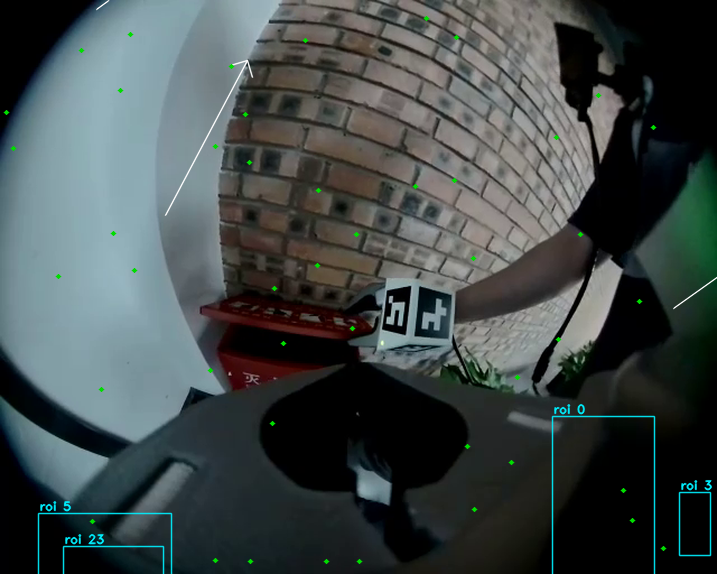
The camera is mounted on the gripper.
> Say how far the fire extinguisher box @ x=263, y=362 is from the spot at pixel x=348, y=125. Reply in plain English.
The fire extinguisher box @ x=263, y=362 and the spot at pixel x=348, y=125 sit about 20.4 inches from each other.
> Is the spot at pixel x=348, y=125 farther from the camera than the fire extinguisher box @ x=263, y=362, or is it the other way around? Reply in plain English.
Of the spot at pixel x=348, y=125 and the fire extinguisher box @ x=263, y=362, the camera is farther from the fire extinguisher box @ x=263, y=362.
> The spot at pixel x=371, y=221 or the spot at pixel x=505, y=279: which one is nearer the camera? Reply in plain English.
The spot at pixel x=371, y=221 and the spot at pixel x=505, y=279 differ in depth, and the closer of them is the spot at pixel x=505, y=279.
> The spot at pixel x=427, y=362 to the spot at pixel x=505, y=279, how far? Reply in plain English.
The vector from the spot at pixel x=427, y=362 to the spot at pixel x=505, y=279 has a length of 29.6 inches.
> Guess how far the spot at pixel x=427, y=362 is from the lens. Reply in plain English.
The scene depth at the spot at pixel x=427, y=362 is 30.2 inches.
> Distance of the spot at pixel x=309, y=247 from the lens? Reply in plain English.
From the lens, the spot at pixel x=309, y=247 is about 15.5 inches away.
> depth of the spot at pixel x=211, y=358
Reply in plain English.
Looking through the camera, the spot at pixel x=211, y=358 is about 14.6 inches away.
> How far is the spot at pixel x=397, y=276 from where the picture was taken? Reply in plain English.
The z-distance from the camera to the spot at pixel x=397, y=276 is 18.4 inches.
